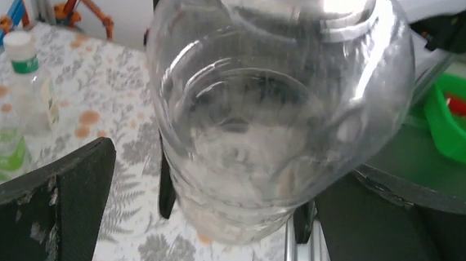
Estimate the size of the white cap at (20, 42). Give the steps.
True size: about 4.6 cm
Edge pixels: (20, 31), (20, 60)
Size in pixels = 60 - 31 = 29 px
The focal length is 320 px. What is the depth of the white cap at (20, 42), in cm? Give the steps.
Distance from the camera = focal length * true size / size in pixels = 320 * 4.6 / 29 = 50.8 cm
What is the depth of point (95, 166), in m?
0.13
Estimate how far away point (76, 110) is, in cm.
67.2
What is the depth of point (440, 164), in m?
0.74
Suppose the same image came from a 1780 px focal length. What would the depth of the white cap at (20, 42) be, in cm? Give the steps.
Distance from the camera = focal length * true size / size in pixels = 1780 * 4.6 / 29 = 282.3 cm
